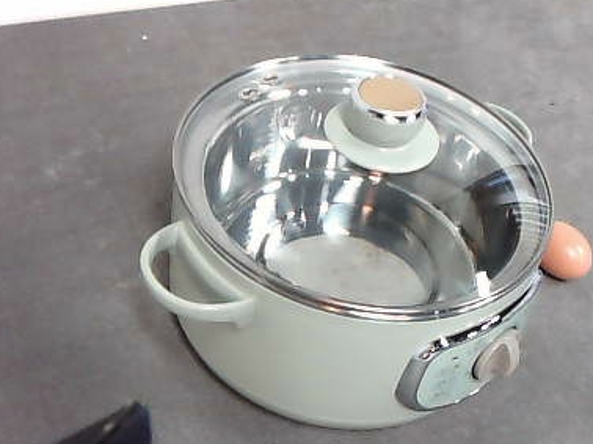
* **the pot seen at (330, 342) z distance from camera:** 15.1 inches
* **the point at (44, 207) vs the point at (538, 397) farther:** the point at (44, 207)
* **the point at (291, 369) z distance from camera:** 16.1 inches
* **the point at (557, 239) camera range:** 23.0 inches
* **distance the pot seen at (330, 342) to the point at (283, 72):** 8.3 inches
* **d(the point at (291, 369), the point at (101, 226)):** 9.5 inches
